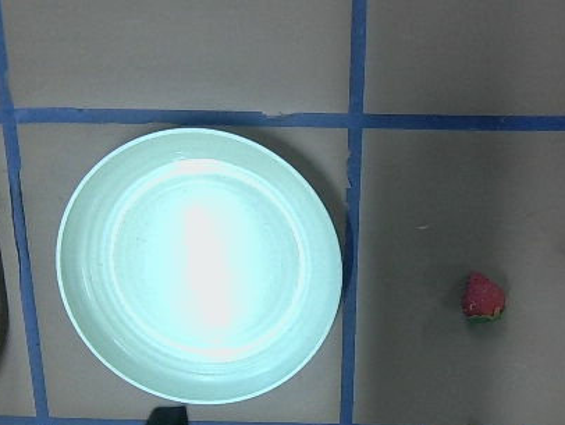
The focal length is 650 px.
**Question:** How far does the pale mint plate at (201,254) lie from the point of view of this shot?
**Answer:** 18.2 in

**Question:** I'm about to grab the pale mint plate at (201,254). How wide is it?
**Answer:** 7.7 in

